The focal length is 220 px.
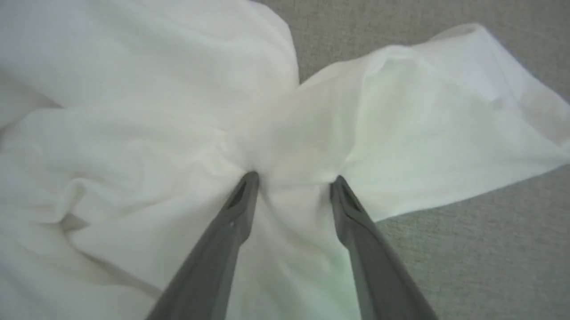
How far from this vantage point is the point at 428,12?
10.3 centimetres

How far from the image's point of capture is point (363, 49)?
0.103 m

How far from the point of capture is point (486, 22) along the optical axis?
0.104 m

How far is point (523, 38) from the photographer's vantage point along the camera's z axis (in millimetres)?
105

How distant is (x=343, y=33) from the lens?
0.103 meters

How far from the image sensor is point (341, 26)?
4.03 inches

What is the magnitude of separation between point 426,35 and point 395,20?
0.67 inches

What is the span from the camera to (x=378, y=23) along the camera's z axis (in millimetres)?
103

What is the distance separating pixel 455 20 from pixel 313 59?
0.238 ft

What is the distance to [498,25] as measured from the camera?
10.4cm

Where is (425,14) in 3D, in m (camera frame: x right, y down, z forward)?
(0.068, -0.070, 0.103)

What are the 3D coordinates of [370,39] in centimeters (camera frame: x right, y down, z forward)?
(4.0, -5.7, 10.3)
